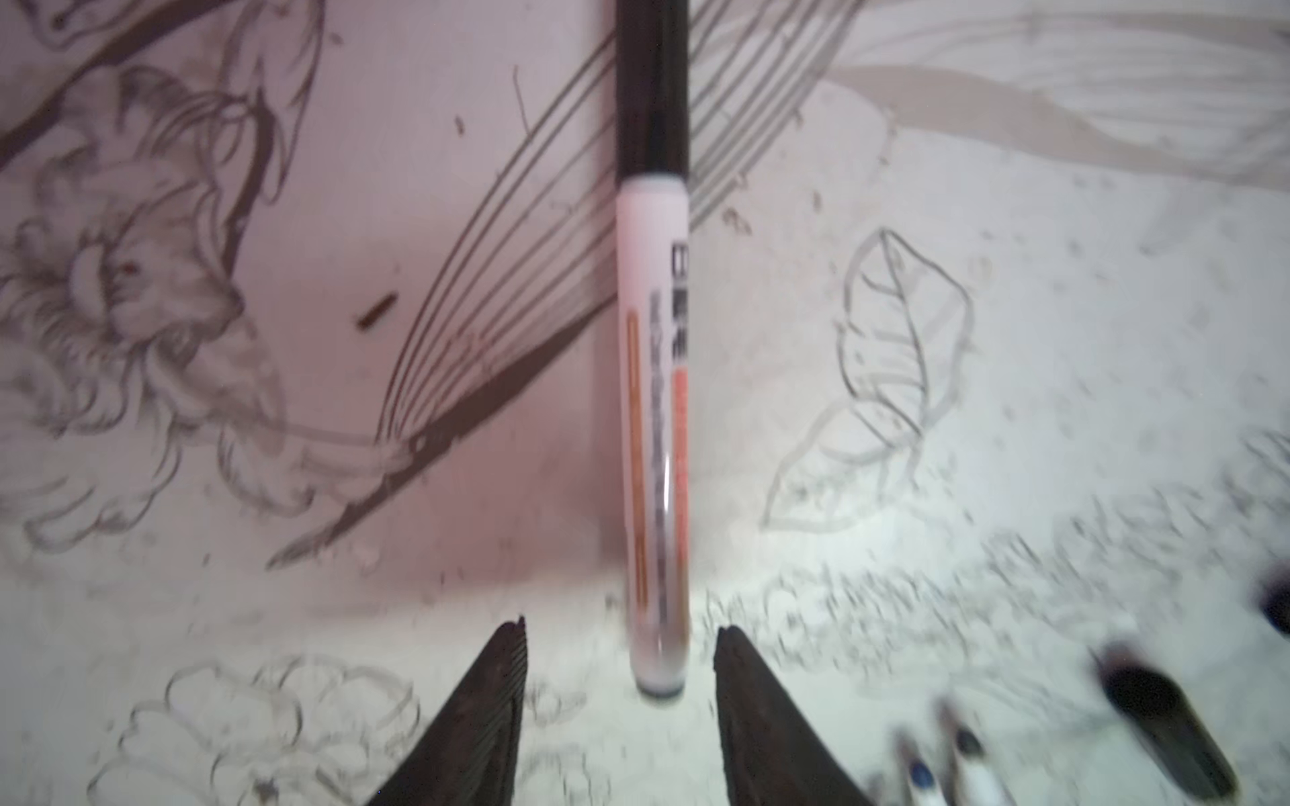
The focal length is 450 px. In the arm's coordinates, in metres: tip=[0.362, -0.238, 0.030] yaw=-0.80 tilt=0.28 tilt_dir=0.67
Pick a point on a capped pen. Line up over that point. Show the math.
Capped pen: at (653, 418)
Where the gripper would land: (622, 620)
Offset right in the picture ≈ 0.006 m
Offset up in the picture ≈ 0.046 m
Picture right, in the arm's axes = (cos(yaw), sin(yaw)) = (cos(-0.80), sin(-0.80)) = (0.697, -0.717)
Picture up, in the arm's axes = (-sin(yaw), cos(yaw)) = (0.717, 0.697)
Move = offset right × picture right + offset up × picture up = 0.006 × (0.697, -0.717) + 0.046 × (0.717, 0.697) = (0.037, 0.028) m
Goal = tip + move = (0.362, -0.238) + (0.037, 0.028) = (0.399, -0.210) m
Length of the move = √(0.037² + 0.028²) = 0.046 m
Already lined up (within 0.02 m)? 0.046 ≥ 0.02, so no
